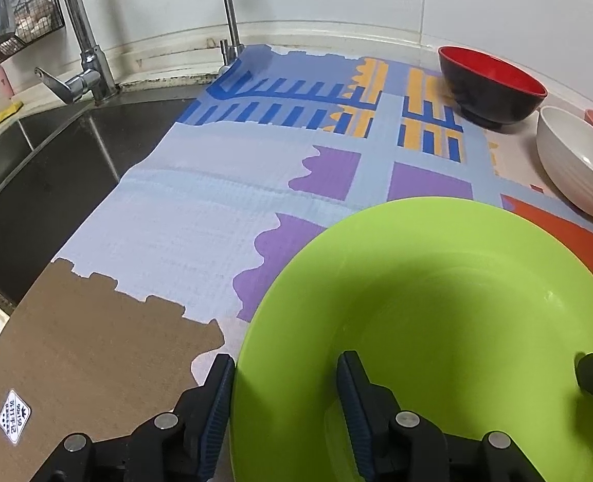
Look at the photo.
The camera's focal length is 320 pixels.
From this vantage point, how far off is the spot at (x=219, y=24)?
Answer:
around 39.5 centimeters
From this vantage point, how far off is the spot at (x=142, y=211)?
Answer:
around 20.5 centimeters
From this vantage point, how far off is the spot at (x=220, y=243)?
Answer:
around 17.7 centimeters
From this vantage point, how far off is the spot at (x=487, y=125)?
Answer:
around 27.7 centimeters
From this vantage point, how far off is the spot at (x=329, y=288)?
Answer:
around 13.6 centimeters
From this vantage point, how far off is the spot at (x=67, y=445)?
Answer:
around 5.2 centimeters
